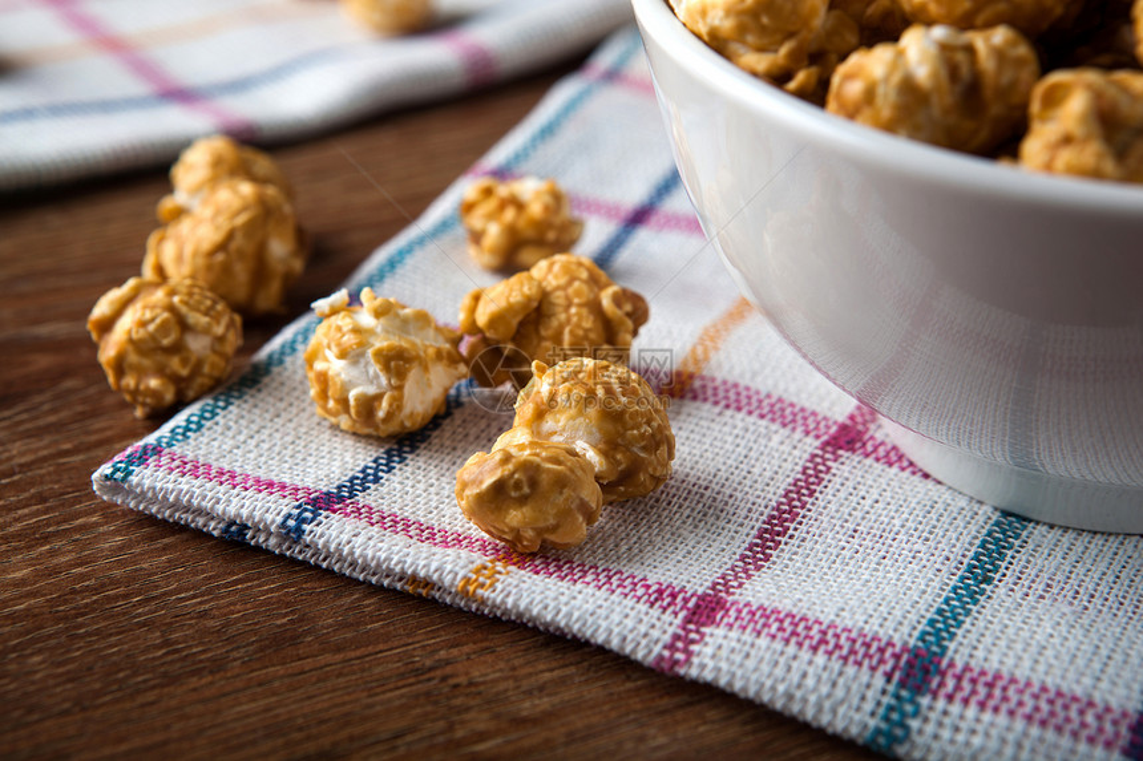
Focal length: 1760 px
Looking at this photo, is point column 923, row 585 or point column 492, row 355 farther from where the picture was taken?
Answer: Point column 492, row 355
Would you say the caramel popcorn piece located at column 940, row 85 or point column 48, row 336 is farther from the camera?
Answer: Point column 48, row 336
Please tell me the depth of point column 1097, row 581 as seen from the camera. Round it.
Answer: Roughly 12 inches
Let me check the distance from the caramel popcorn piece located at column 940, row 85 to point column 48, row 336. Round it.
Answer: Roughly 8 inches
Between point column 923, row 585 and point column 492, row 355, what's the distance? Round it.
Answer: Roughly 4 inches
